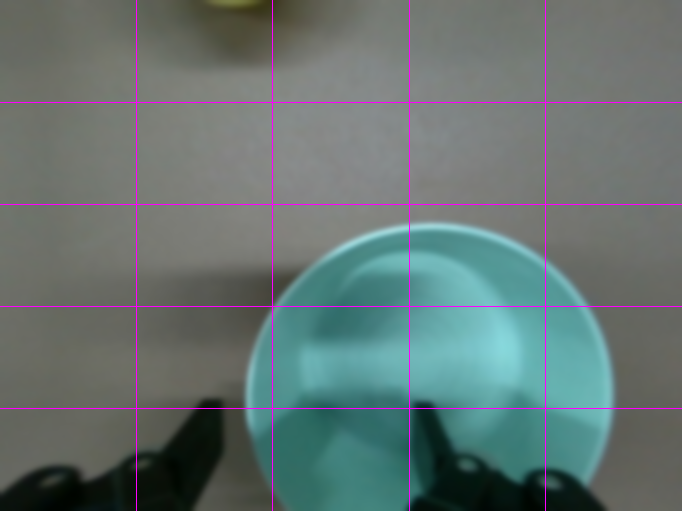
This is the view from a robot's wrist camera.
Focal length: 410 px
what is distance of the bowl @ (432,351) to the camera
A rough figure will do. 0.17 meters
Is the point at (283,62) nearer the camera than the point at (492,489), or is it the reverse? The point at (492,489)
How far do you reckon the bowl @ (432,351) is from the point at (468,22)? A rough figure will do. 0.13 meters
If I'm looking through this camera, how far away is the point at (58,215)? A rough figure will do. 0.17 meters
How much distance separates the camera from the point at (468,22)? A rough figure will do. 0.16 meters
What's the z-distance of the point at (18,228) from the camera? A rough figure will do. 0.17 meters
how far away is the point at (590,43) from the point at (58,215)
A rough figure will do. 0.22 meters
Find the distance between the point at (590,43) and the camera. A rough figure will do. 0.16 meters
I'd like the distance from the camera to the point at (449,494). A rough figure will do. 0.10 meters
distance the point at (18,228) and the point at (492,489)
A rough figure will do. 0.20 meters
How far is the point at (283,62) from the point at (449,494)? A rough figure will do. 0.16 meters
